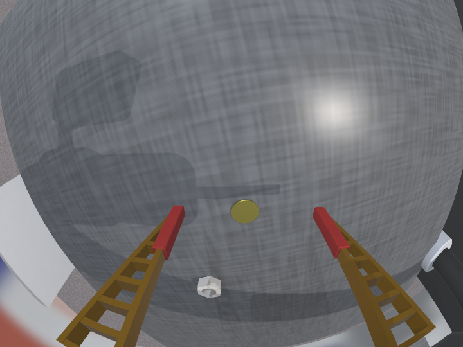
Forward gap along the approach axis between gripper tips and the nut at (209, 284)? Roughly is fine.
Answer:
The nut at (209, 284) is 2 centimetres ahead.
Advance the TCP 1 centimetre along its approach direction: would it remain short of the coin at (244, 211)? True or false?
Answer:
true
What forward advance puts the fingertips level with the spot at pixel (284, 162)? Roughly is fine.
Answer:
Roughly 3 centimetres.
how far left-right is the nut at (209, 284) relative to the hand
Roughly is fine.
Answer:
Should be 4 centimetres to the left.
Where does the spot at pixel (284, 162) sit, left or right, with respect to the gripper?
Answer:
Right!
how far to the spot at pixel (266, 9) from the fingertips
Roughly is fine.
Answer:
Approximately 14 centimetres.
